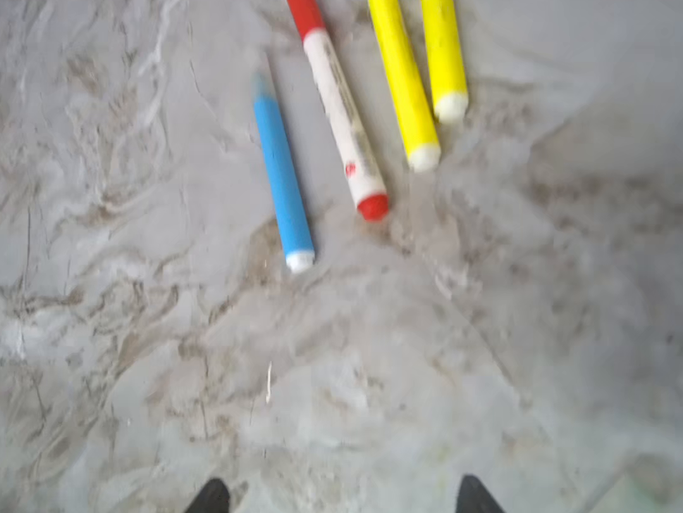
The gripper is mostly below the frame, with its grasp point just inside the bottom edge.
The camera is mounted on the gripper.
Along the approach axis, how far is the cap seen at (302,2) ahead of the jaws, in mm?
213
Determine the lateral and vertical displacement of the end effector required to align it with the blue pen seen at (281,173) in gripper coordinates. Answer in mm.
29 left; 21 up
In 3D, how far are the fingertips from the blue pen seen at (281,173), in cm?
16.5
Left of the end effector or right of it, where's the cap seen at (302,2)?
left
